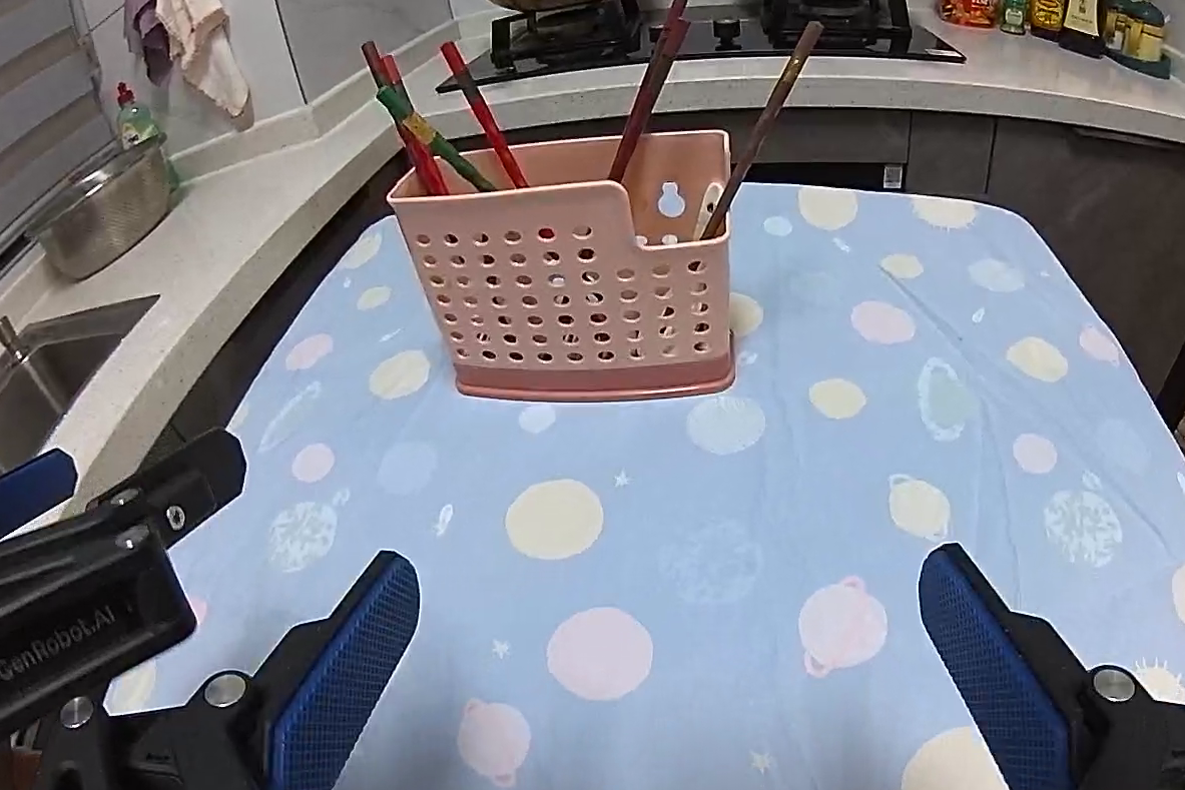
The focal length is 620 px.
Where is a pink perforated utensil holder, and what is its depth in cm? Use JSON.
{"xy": [547, 301], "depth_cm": 33.9}
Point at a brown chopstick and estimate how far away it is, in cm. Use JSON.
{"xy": [814, 30], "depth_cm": 28.6}
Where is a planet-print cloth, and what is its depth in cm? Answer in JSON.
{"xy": [669, 753], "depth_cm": 22.8}
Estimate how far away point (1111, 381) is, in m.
0.353
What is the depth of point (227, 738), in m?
0.054
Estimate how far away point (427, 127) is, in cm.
27.7
